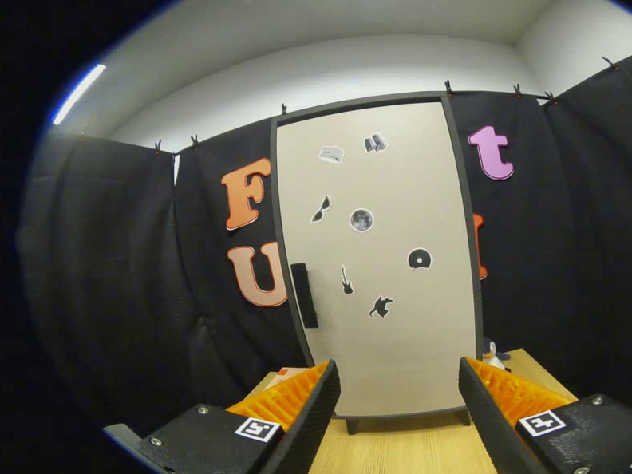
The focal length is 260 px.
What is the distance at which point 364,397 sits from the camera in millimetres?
436

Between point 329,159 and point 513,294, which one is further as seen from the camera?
point 513,294

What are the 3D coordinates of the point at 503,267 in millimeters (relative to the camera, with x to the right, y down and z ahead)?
(714, 130, 811)

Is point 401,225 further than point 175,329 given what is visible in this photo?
No

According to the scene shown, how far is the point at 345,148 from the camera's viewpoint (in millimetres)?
445

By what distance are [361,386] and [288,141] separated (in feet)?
1.863

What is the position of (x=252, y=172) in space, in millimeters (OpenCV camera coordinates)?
(-305, -332, 1152)

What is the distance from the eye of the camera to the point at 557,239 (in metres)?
0.724

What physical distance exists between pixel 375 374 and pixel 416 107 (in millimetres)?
587

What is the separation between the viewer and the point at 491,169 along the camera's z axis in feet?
2.716

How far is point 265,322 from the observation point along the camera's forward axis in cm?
113.8

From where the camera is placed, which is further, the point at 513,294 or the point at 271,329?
the point at 271,329

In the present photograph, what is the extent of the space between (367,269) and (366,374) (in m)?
0.241

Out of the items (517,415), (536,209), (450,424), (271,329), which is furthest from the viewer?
(271,329)

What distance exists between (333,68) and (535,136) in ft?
3.542

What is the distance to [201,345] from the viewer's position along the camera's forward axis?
1184 millimetres

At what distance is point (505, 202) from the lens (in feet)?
2.667

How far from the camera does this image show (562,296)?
70.2cm

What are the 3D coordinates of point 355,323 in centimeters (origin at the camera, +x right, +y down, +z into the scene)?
(6.5, 17.7, 44.0)

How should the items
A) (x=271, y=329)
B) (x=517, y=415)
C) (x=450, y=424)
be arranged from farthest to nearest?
(x=271, y=329)
(x=450, y=424)
(x=517, y=415)

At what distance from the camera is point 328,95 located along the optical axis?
1.123 m

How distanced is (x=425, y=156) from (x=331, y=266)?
0.904 ft

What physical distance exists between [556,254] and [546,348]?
505 mm
